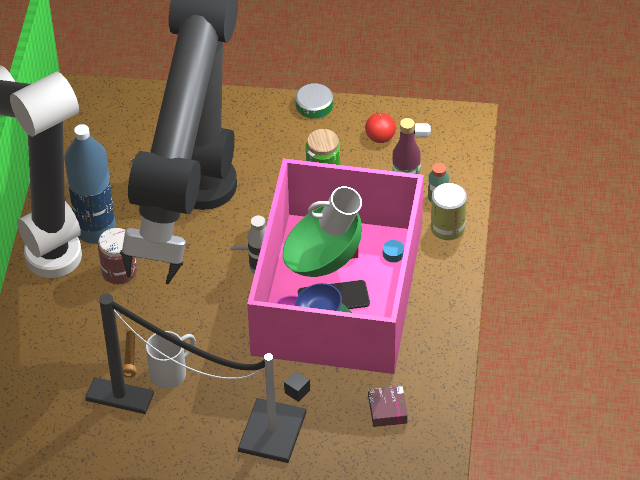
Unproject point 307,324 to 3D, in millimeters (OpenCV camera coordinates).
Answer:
(-25, 170, 4396)

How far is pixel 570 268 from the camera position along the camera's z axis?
18.300 feet

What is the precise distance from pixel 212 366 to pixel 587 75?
1942 mm

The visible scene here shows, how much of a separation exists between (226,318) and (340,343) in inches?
11.13

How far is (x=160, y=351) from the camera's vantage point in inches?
176.23

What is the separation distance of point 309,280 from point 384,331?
0.32m

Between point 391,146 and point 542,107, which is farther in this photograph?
point 542,107

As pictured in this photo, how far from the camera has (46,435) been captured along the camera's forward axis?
438.5cm

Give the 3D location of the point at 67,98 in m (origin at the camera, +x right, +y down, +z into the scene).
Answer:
(-0.486, -0.273, 4.215)

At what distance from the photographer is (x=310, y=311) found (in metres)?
4.36

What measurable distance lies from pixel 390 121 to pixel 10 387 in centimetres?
104.5

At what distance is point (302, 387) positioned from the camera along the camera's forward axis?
4409 millimetres

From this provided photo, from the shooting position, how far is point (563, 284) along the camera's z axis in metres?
5.54

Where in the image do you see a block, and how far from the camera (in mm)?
(296, 386), 4409 mm

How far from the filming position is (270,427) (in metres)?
4.36

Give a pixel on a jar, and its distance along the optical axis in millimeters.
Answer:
(114, 257), 4567 millimeters

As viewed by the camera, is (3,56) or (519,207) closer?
(519,207)

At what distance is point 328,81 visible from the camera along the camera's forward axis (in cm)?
602.3

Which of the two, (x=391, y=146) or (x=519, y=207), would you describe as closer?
(x=391, y=146)
